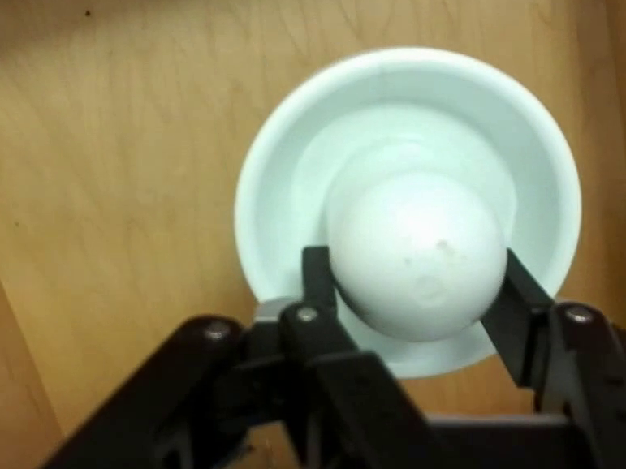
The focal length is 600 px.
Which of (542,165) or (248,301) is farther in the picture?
(248,301)

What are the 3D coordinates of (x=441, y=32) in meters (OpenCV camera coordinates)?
(0.068, -0.109, 0.318)

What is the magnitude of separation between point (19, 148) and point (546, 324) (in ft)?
0.983

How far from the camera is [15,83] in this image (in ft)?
1.045

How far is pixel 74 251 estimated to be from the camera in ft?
1.134

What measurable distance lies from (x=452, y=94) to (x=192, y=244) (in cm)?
20.8

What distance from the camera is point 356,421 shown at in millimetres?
88

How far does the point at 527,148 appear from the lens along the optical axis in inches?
7.13

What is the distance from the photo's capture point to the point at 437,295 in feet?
0.467

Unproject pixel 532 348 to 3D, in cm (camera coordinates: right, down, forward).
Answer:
(4.9, 2.6, 13.6)

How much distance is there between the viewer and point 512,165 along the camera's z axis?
186 mm

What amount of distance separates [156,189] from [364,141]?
185 mm

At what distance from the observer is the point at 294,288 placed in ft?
0.642

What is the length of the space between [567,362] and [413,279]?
43mm

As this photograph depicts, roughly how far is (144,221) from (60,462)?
0.878ft

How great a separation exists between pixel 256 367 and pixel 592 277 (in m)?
0.298

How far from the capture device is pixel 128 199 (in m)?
0.338

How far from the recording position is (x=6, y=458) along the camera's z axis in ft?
1.030

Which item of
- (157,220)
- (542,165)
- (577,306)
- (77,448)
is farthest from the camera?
(157,220)

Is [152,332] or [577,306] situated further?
[152,332]

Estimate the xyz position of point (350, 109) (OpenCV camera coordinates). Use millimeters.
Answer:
(11, -39, 184)

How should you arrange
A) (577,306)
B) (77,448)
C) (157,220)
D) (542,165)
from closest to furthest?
(77,448)
(577,306)
(542,165)
(157,220)

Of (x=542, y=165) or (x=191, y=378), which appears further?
(x=542, y=165)
